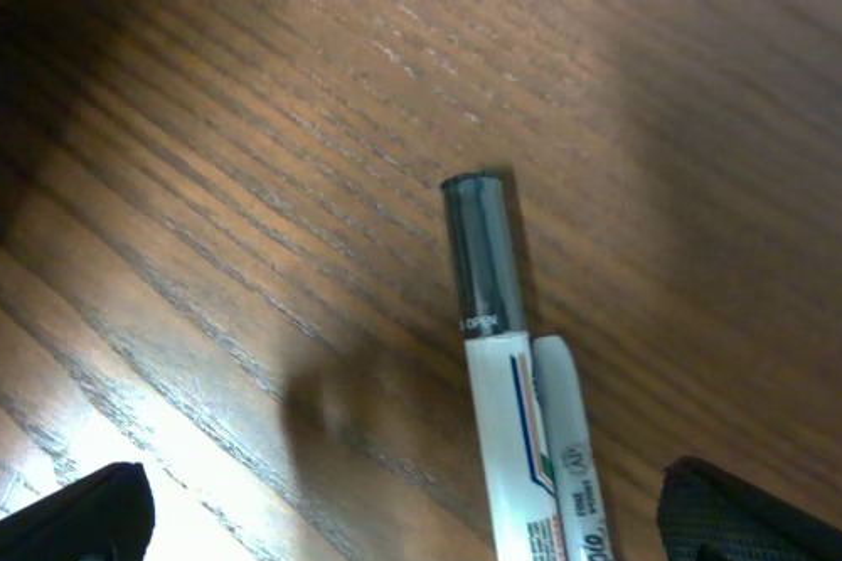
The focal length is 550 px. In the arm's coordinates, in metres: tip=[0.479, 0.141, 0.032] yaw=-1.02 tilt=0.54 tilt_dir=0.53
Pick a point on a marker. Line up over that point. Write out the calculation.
Marker: pixel (517, 465)
Spot straight below the gripper: (396, 458)
Error right in the image ≈ 0.027 m
Error up in the image ≈ 0.001 m
Image right, in the arm's axes = (cos(yaw), sin(yaw)) = (cos(-1.02), sin(-1.02)) = (0.523, -0.852)
Image up, in the arm's axes = (-sin(yaw), cos(yaw)) = (0.852, 0.523)
Move = error right × image right + error up × image up = 0.027 × (0.523, -0.852) + 0.001 × (0.852, 0.523) = (0.015, -0.022) m
Target = tip + move = (0.479, 0.141) + (0.015, -0.022) = (0.494, 0.119) m
Distance to move = √(0.015² + (-0.022)²) = 0.027 m
Lined up before the move (within 0.02 m)? 0.027 ≥ 0.02, so no
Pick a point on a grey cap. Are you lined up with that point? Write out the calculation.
Grey cap: pixel (480, 236)
Spot straight below the gripper: (396, 458)
Error right in the image ≈ 0.019 m
Error up in the image ≈ 0.053 m
Image right, in the arm's axes = (cos(yaw), sin(yaw)) = (cos(-1.02), sin(-1.02)) = (0.523, -0.852)
Image up, in the arm's axes = (-sin(yaw), cos(yaw)) = (0.852, 0.523)
Move = error right × image right + error up × image up = 0.019 × (0.523, -0.852) + 0.053 × (0.852, 0.523) = (0.055, 0.012) m
Target = tip + move = (0.479, 0.141) + (0.055, 0.012) = (0.534, 0.153) m
Distance to move = √(0.055² + 0.012²) = 0.056 m
Lined up (within 0.02 m)? 0.056 ≥ 0.02, so no
